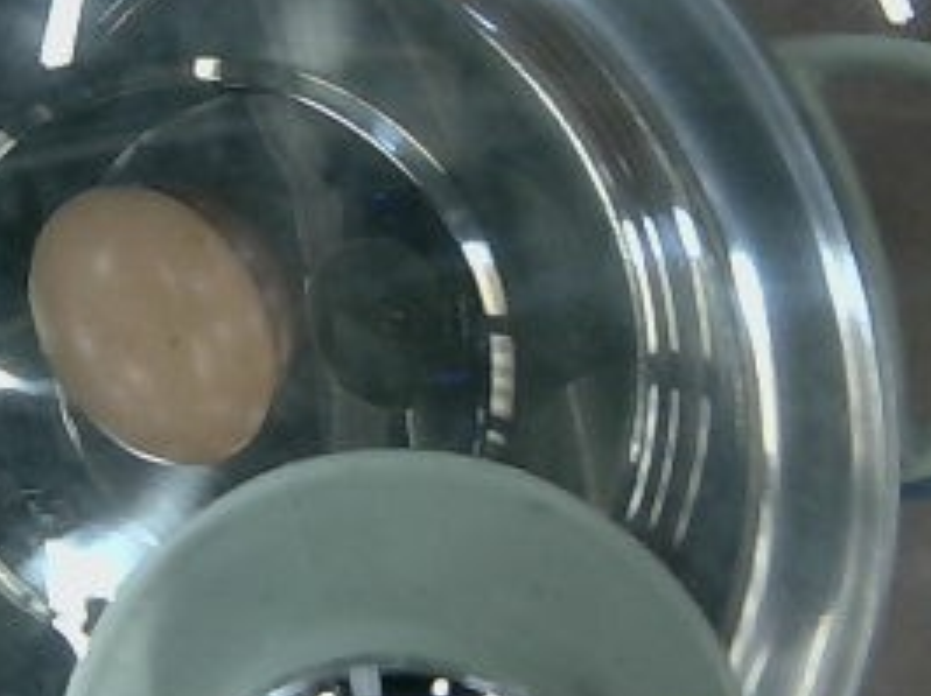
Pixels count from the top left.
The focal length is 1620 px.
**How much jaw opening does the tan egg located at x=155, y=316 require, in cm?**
I'd say 5.5 cm.

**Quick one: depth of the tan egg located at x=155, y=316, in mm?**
Depth: 300 mm.

